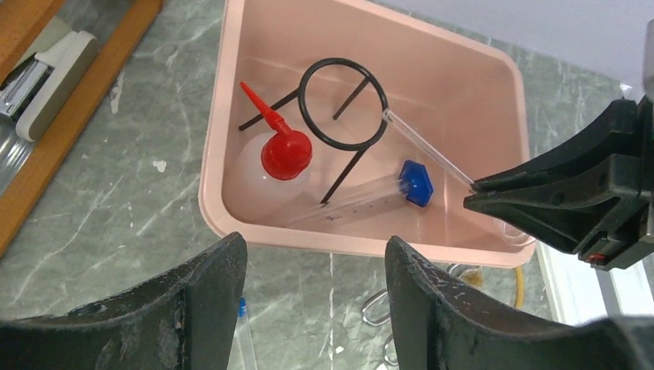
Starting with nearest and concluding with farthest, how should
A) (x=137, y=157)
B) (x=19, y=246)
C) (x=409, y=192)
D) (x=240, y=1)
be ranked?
(x=240, y=1) < (x=19, y=246) < (x=137, y=157) < (x=409, y=192)

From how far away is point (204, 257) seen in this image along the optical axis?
4.44 inches

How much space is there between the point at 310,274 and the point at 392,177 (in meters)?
0.155

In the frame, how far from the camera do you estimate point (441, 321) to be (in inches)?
2.89

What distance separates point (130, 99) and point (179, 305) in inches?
13.85

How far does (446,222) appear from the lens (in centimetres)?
43.2

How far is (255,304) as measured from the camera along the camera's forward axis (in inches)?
14.73

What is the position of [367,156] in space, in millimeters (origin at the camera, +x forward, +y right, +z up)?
(462, 49, 34)

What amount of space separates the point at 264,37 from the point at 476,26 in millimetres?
381

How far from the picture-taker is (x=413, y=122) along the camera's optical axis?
492mm

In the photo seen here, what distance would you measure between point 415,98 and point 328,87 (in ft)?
0.366

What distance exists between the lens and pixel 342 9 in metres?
0.335

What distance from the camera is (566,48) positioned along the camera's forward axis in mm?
638

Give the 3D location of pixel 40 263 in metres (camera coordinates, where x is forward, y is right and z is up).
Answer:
(0.317, -0.239, -0.065)

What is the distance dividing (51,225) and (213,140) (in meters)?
0.190

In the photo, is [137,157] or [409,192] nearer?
[137,157]

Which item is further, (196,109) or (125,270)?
(196,109)

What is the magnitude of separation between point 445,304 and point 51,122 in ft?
1.201

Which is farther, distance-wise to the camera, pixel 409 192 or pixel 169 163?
pixel 409 192

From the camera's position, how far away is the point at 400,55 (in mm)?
400

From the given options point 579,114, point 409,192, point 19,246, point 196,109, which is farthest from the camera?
point 579,114

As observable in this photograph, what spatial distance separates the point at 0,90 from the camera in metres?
0.303

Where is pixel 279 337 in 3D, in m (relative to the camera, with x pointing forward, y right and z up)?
(0.375, -0.047, -0.151)
